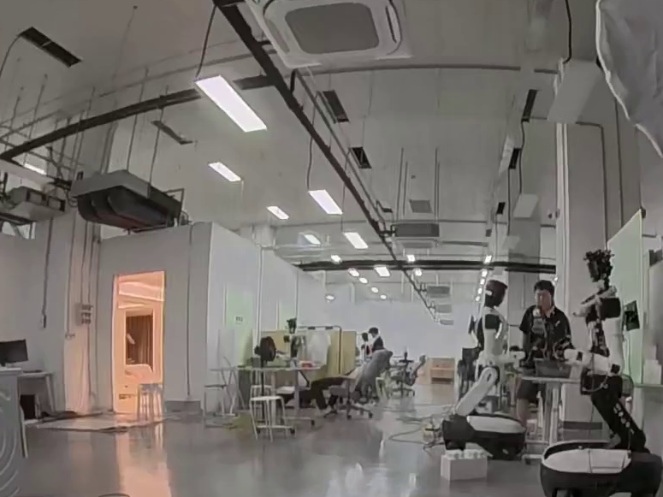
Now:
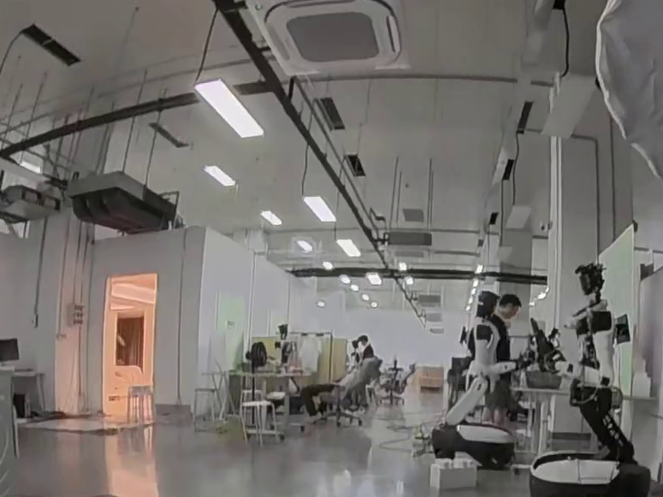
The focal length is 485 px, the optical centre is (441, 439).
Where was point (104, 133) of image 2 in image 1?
[107, 132]
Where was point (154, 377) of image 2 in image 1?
[163, 374]
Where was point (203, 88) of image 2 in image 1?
[204, 84]
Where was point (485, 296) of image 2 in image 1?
[493, 286]
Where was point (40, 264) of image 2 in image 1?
[47, 266]
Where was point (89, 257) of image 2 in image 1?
[96, 256]
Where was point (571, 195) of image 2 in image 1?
[578, 182]
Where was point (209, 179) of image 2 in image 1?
[213, 175]
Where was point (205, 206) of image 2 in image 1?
[211, 202]
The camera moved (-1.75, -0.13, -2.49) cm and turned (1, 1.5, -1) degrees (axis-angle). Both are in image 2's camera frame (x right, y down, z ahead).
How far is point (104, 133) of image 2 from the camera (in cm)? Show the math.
Same point in image 1: (107, 132)
Lens distortion: too large to triangulate
Depth ≈ 519.4 cm
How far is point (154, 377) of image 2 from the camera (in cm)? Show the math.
Same point in image 1: (163, 374)
Lens distortion: too large to triangulate
Depth ≈ 649.2 cm
